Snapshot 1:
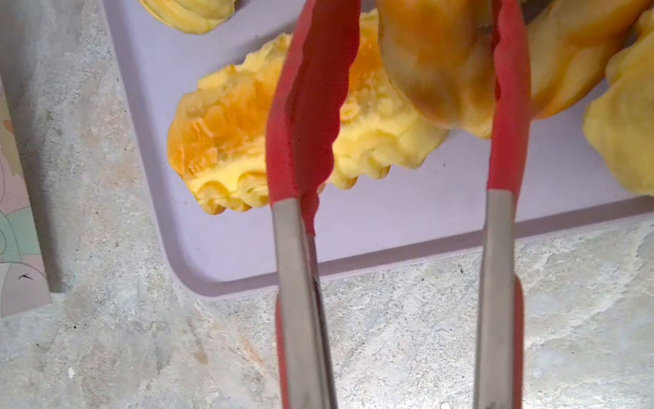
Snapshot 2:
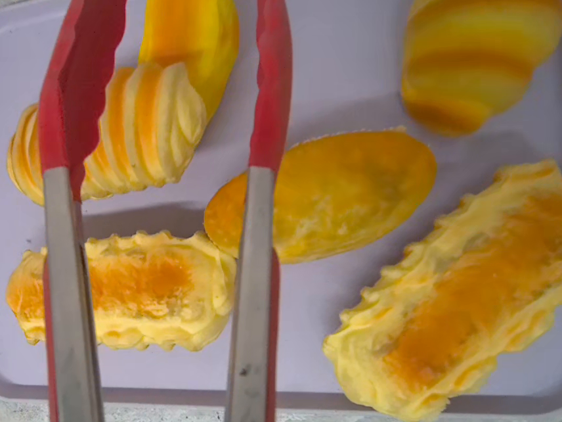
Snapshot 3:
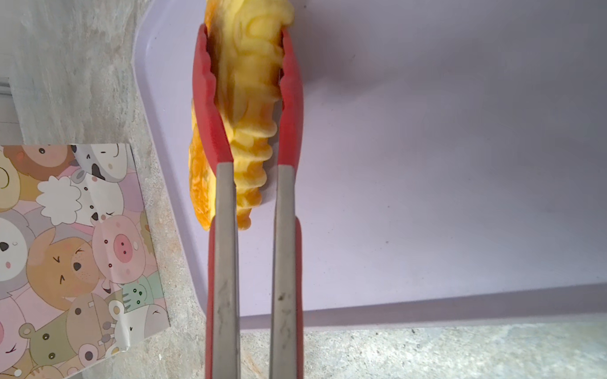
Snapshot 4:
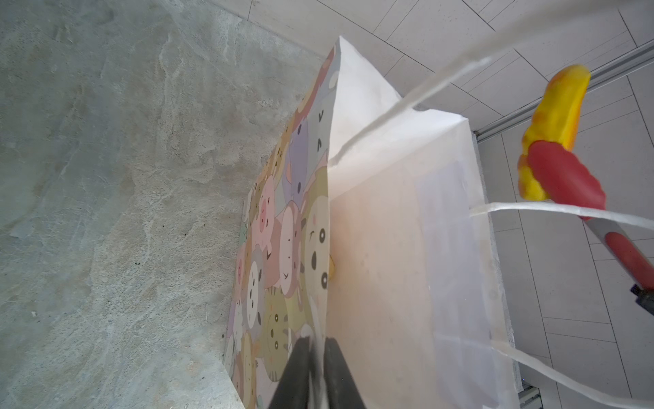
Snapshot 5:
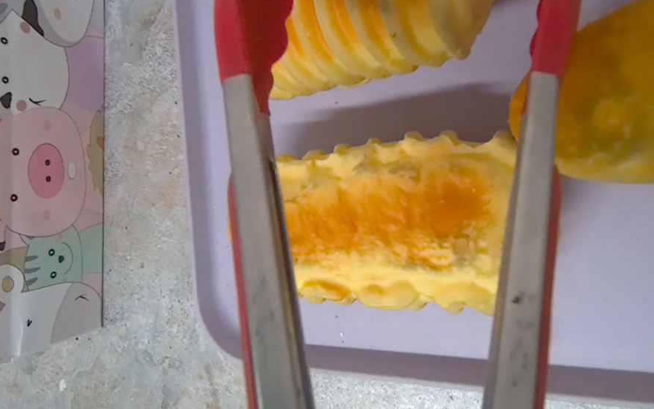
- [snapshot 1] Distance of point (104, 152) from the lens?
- Its depth is about 0.35 m.
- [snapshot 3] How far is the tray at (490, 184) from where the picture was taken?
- About 0.15 m from the camera.
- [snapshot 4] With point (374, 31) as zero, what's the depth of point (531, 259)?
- 0.17 m more distance.
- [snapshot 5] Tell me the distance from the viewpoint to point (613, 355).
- The camera is 0.19 m from point (613, 355).
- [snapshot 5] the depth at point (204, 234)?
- Depth: 0.29 m.
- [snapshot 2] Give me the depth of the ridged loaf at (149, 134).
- Looks like 0.23 m.
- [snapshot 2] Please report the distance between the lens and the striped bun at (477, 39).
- That's 0.26 m.
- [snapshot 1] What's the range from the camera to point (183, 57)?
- Estimated at 0.31 m.
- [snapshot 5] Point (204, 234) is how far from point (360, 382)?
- My estimate is 0.12 m.
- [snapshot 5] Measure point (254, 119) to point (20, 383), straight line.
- 0.40 m or so.
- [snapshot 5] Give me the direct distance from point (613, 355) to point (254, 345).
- Estimated: 0.17 m.
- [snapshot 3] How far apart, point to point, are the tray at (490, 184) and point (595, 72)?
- approx 0.04 m
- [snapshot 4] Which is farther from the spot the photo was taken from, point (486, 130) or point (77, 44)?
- Point (486, 130) is farther.
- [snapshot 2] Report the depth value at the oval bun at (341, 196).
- The oval bun at (341, 196) sits about 0.24 m away.
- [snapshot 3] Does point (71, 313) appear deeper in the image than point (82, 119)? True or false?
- False
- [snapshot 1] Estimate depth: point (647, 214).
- I'd estimate 0.17 m.
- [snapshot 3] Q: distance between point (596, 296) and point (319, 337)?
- It's about 0.14 m.
